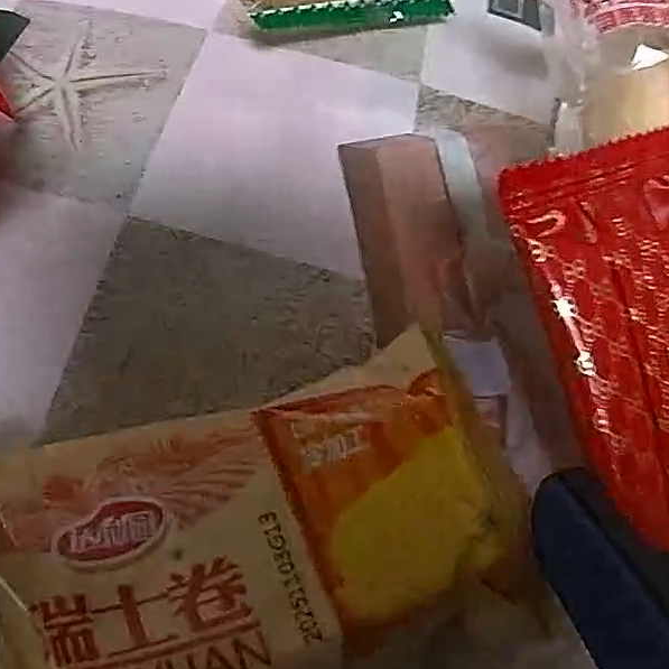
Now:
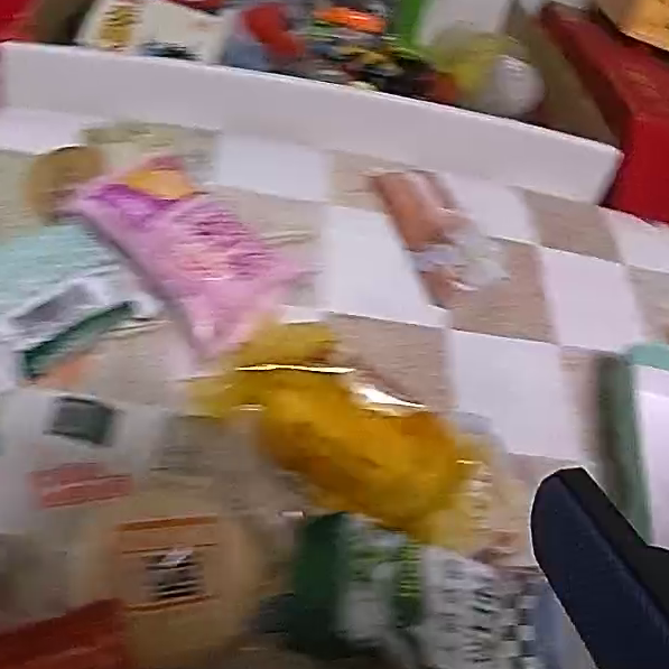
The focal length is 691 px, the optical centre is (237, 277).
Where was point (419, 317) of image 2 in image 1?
out of view
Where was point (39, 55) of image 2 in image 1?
out of view
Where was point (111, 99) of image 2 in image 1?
out of view
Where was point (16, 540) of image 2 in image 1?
[485, 107]
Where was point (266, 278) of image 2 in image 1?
out of view
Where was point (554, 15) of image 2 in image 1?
out of view
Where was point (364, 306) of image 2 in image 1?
out of view
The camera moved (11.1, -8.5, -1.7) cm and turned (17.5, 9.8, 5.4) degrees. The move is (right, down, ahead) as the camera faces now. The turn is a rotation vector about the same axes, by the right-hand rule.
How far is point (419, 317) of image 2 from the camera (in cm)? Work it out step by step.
In image 1: out of view, so can't triangulate
Depth ≈ 31.8 cm
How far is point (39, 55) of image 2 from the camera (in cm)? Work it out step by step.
In image 1: out of view, so can't triangulate
Depth ≈ 39.7 cm
